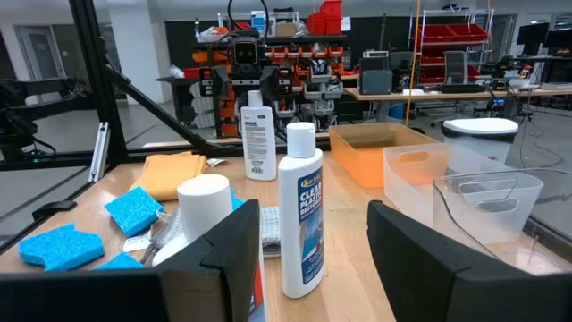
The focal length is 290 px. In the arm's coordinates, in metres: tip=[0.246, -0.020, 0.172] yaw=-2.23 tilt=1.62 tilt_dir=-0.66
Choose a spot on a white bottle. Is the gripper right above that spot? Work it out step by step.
White bottle: pixel (300, 164)
Spot straight below the gripper: below the image
Gap right in the image ≈ -0.001 m
Gap up in the image ≈ 0.147 m
Image right, in the arm's axes = (cos(yaw), sin(yaw)) = (cos(-2.23), sin(-2.23)) = (-0.612, -0.790)
Image up, in the arm's axes = (-sin(yaw), cos(yaw)) = (0.790, -0.612)
Move = gap right × image right + gap up × image up = -0.001 × (-0.612, -0.790) + 0.147 × (0.790, -0.612) = (0.117, -0.089) m
Target = tip + move = (0.246, -0.020) + (0.117, -0.089) = (0.363, -0.109) m
Distance to move = √(0.117² + (-0.089)²) = 0.147 m
Lined up (within 0.02 m)? 0.147 ≥ 0.02, so no
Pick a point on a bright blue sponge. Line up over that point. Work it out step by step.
Bright blue sponge: pixel (123, 262)
Spot straight below the gripper: below the image
Gap right in the image ≈ -0.210 m
Gap up in the image ≈ 0.186 m
Image right, in the arm's axes = (cos(yaw), sin(yaw)) = (cos(-2.23), sin(-2.23)) = (-0.612, -0.790)
Image up, in the arm's axes = (-sin(yaw), cos(yaw)) = (0.790, -0.612)
Move = gap right × image right + gap up × image up = -0.210 × (-0.612, -0.790) + 0.186 × (0.790, -0.612) = (0.275, 0.052) m
Target = tip + move = (0.246, -0.020) + (0.275, 0.052) = (0.521, 0.032) m
Distance to move = √(0.275² + 0.052²) = 0.280 m
Lined up already (within 0.02 m)? 0.280 ≥ 0.02, so no
